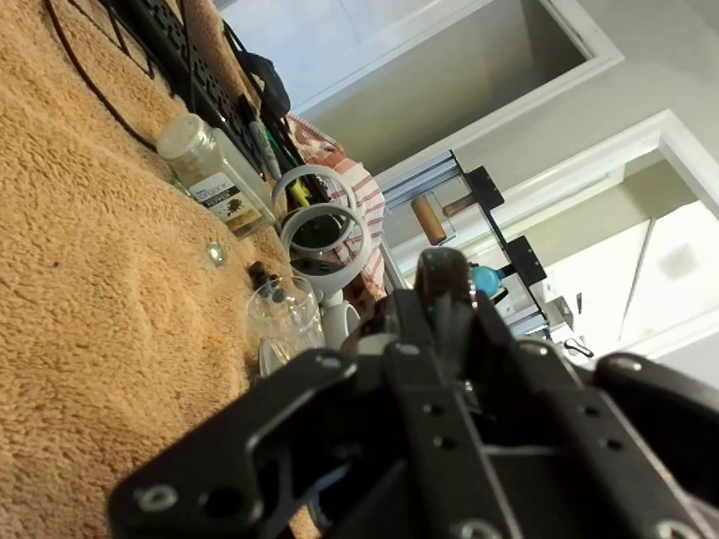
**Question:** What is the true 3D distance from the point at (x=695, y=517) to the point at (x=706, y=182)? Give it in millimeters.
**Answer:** About 3261 mm, straight-line.

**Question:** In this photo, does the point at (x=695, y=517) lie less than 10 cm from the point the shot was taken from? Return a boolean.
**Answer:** true

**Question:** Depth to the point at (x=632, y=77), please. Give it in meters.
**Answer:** Roughly 3.241 m.

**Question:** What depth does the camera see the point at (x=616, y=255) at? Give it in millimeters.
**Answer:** Close to 4329 mm.

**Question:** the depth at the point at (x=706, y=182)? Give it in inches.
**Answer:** The point at (x=706, y=182) sits about 111.4 in away.

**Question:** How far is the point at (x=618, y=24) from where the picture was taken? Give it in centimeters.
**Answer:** Roughly 342.1 cm from the viewpoint.

